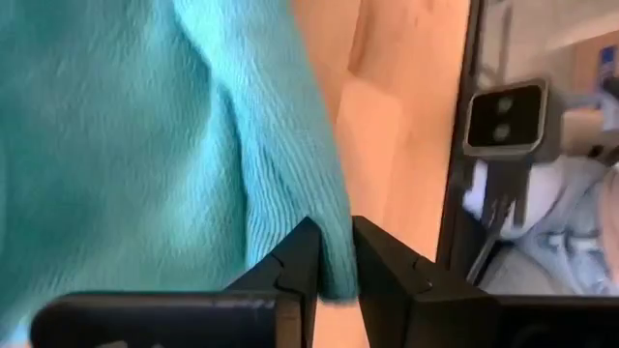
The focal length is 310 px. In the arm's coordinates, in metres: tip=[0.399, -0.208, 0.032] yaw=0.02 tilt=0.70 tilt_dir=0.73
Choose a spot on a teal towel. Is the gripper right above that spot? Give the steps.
Teal towel: pixel (170, 163)
Spot straight below the gripper: (286, 224)
Offset right in the image ≈ -0.051 m
Offset up in the image ≈ 0.025 m
Image right, in the arm's axes = (cos(yaw), sin(yaw)) = (cos(0.02), sin(0.02)) = (1.000, 0.020)
Image up, in the arm's axes = (-sin(yaw), cos(yaw)) = (-0.020, 1.000)
Move = offset right × image right + offset up × image up = -0.051 × (1.000, 0.020) + 0.025 × (-0.020, 1.000) = (-0.051, 0.024) m
Target = tip + move = (0.399, -0.208) + (-0.051, 0.024) = (0.348, -0.184) m
Length of the move = √((-0.051)² + 0.024²) = 0.056 m
Lined up (within 0.02 m)? 0.056 ≥ 0.02, so no
